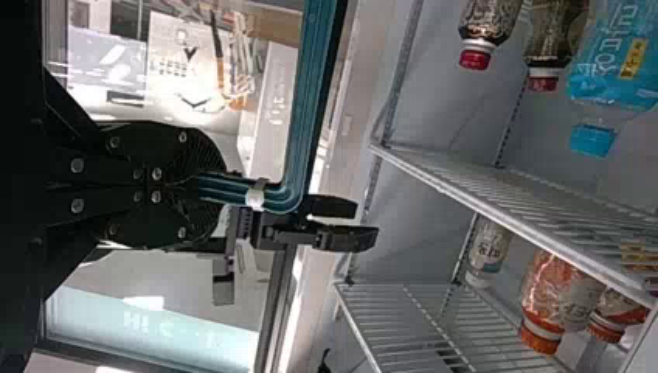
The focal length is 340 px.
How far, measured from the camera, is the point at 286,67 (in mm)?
912

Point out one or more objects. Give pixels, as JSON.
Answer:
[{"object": "basket handle", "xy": [306, 101]}]

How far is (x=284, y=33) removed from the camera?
0.89 meters

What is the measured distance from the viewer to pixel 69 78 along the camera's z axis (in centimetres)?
95.2

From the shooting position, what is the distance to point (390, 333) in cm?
62.4

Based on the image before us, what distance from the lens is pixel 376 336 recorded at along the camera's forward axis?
61.2 cm

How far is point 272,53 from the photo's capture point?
905 mm

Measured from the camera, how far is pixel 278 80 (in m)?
0.92

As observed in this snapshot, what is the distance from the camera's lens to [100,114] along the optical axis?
97.5 centimetres
